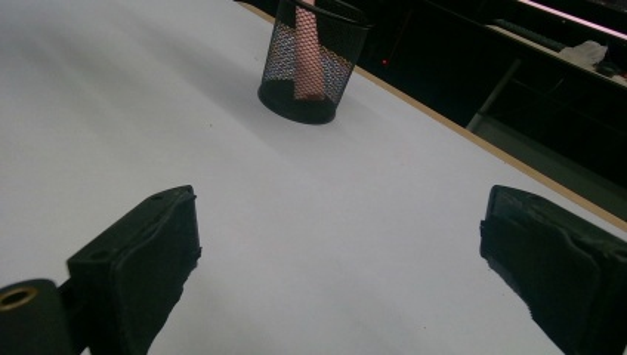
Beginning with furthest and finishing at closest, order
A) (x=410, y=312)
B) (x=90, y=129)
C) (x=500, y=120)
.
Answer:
(x=500, y=120) → (x=90, y=129) → (x=410, y=312)

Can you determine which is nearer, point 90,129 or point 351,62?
point 90,129

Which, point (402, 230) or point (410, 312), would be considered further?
point (402, 230)

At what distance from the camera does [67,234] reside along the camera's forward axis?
0.495 feet

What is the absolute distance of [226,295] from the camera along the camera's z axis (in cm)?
15.2

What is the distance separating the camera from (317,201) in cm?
22.3

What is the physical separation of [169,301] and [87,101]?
0.222 meters

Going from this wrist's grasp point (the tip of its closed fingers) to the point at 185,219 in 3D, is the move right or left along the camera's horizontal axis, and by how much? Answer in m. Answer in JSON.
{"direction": "left", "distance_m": 0.041}

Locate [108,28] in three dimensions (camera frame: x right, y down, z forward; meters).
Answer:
(-0.215, -0.157, 0.337)

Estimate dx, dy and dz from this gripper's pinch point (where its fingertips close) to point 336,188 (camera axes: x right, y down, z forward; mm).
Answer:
(9, 2, 130)

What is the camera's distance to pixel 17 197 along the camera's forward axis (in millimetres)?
158

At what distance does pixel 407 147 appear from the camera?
1.104 ft

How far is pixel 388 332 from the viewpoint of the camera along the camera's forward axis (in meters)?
0.161

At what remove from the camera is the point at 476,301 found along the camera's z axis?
196 millimetres

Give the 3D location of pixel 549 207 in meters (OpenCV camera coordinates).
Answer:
(0.057, 0.007, 0.076)

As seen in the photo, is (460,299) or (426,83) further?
(426,83)

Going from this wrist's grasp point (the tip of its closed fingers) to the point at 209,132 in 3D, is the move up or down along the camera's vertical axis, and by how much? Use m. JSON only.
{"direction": "up", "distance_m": 0.041}

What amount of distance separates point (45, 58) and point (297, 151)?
217mm

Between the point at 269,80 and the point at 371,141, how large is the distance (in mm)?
115

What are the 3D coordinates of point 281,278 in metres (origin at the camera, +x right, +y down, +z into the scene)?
(-0.016, 0.053, 0.167)

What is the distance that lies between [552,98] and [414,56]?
2.345ft

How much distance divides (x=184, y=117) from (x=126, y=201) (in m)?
0.099

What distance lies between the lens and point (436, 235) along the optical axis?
23.4 cm

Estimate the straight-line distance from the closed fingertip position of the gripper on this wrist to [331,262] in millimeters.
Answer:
85

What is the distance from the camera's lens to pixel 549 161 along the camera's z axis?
1462 millimetres

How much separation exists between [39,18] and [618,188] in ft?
6.094

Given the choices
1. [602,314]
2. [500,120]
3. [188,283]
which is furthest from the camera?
[500,120]
